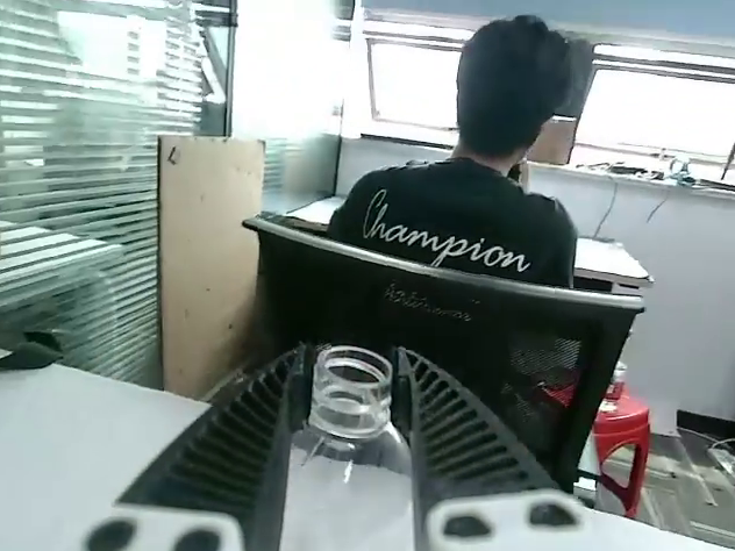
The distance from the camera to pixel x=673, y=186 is 1.848 meters.
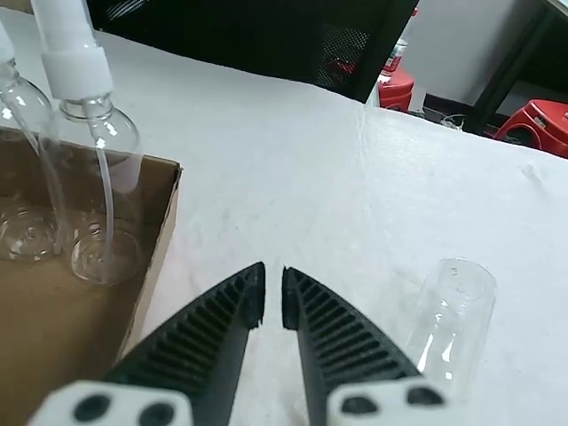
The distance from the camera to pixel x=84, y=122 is 0.156 meters.
